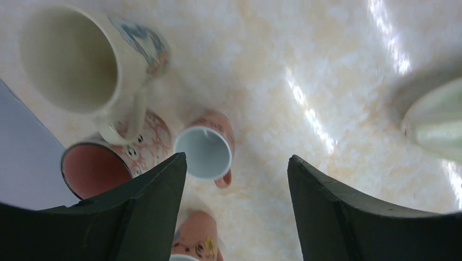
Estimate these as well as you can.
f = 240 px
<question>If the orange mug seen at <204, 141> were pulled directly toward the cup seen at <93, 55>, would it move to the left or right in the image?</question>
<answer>Left</answer>
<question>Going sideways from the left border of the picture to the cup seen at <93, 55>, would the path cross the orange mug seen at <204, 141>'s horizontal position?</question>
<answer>No</answer>
